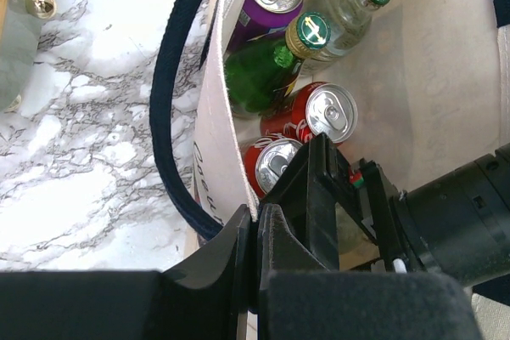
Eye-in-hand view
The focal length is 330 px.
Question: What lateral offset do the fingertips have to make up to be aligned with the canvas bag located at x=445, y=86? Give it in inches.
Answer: right 5.7

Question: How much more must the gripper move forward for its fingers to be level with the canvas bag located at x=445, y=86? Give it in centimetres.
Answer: 13.9

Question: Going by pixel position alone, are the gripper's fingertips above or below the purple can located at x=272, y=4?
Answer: below

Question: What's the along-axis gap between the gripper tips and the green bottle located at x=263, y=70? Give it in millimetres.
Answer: 150

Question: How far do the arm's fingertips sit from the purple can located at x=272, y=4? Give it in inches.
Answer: 8.3

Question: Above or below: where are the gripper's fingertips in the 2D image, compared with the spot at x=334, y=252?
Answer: above

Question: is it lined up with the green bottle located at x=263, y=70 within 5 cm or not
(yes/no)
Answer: yes

